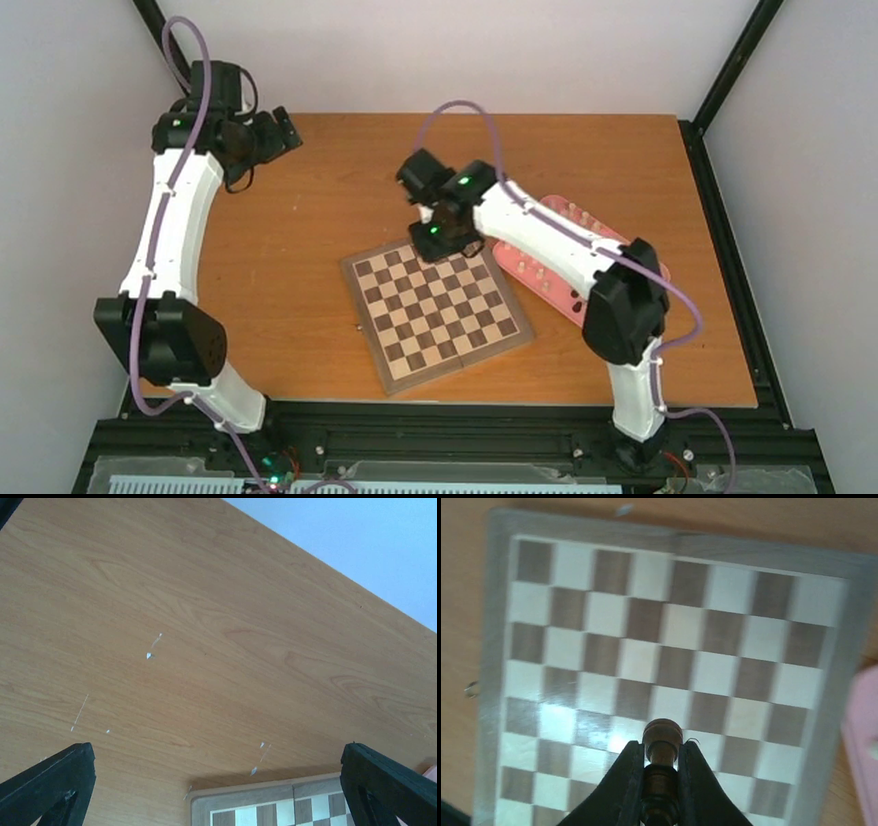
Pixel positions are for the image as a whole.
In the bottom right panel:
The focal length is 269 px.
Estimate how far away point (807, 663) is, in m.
0.194
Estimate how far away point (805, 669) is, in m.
0.195
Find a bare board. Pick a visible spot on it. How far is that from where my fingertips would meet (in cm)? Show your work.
Where the fingertips would meet: at (662, 756), depth ≈ 9.5 cm
Bare board: at (543, 601), depth ≈ 20.2 cm
Forward = object depth − fingertip depth = 20.2 − 9.5 = 10.7 cm
Right of the fingertips ≈ -8.9 cm
Down from the fingertips ≈ -8.0 cm
Distance = √(forward² + right² + down²) = √(10.7² + (-8.9)² + (-8.0)²) = 16.1 cm
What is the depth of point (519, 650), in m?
0.209
